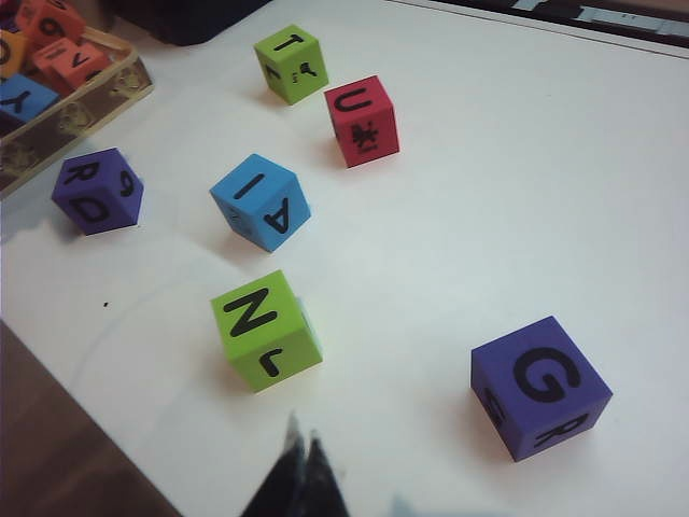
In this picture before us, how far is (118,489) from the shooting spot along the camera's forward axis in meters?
1.056

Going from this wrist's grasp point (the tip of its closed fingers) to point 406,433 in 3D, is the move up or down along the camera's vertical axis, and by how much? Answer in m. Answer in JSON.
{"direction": "down", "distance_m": 0.069}

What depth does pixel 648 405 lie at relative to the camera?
0.281 metres

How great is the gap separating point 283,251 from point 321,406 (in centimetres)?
13.7

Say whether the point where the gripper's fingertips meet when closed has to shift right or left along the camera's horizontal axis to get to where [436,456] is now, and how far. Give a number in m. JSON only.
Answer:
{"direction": "right", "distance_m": 0.059}

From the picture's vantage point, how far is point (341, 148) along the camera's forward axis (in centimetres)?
44.4

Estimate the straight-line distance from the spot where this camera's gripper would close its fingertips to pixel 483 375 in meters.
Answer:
0.189

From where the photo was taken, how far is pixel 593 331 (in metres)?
0.314

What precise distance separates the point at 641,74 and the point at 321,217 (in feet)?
1.056

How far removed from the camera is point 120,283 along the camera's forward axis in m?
0.411

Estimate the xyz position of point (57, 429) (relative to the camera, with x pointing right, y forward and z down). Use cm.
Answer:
(-69.8, 117.0, 41.0)

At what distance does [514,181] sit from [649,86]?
0.544 ft

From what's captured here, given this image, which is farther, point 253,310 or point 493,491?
point 253,310

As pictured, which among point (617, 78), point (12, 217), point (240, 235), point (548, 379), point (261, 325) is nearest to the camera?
point (548, 379)

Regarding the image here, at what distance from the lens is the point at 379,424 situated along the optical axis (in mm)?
302

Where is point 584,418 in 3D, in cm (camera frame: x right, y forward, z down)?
(12.1, 25.5, 8.4)

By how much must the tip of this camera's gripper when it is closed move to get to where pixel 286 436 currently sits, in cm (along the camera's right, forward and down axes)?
(-3.1, 21.2, 7.5)

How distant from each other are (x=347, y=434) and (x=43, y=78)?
1.807 ft

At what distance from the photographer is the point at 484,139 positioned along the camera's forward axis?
436mm

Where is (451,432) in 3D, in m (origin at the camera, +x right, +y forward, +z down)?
(0.060, 0.292, 0.104)

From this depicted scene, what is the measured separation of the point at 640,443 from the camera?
0.271m

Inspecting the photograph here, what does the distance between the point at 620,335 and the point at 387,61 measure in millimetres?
371

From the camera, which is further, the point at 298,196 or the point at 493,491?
the point at 298,196

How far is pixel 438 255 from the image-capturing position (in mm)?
370

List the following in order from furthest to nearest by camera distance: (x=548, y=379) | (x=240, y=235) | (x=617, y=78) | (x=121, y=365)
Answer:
(x=617, y=78), (x=240, y=235), (x=121, y=365), (x=548, y=379)

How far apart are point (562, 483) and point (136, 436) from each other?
0.864 feet
